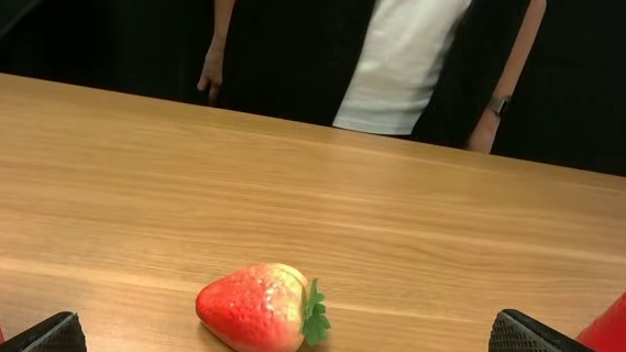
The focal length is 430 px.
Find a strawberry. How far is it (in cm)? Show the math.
Location: (260, 310)
Edge pixels: (213, 334), (319, 290)
Span in the image = √((319 - 213)² + (334 - 290)²) = 115 px
Physical span ≈ 7.0 cm
Distance = focal length × physical span / span in the image = 430 × 7.0 / 115 = 26.2 cm
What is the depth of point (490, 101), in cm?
66.8
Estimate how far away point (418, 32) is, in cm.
59.7
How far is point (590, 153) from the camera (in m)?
0.813
